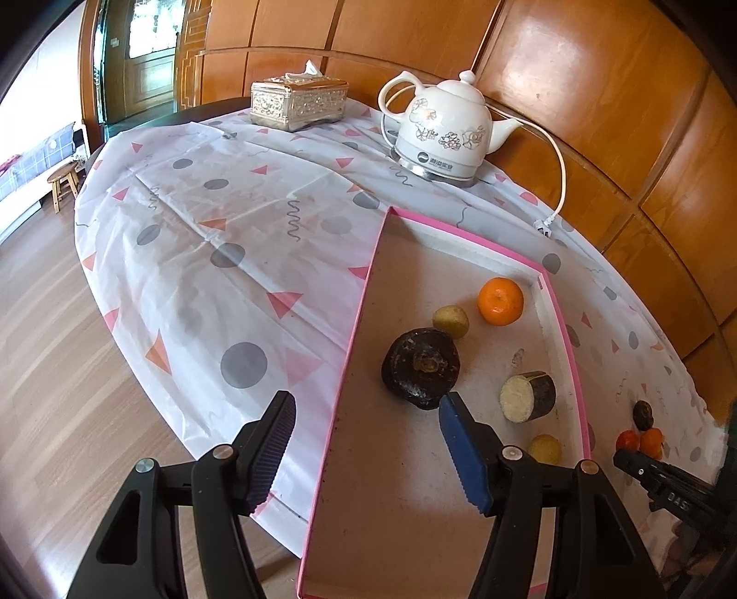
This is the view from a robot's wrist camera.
- Not the length, the width: how wide is the large dark flattish fruit seen at (420,367)?
- ~0.044 m.
- Which is farther from the spot the photo was taken from, the tissue box seen at (290,102) or the large dark flattish fruit seen at (420,367)?
- The tissue box.
- What is the direct line distance between the pink-rimmed tray seen at (395,527) and the white kettle seen at (449,132)?
- ~0.447 m.
- Could you figure out which of the white kettle seen at (449,132) and the small yellow-green fruit seen at (449,319) is farther away?
- The white kettle.
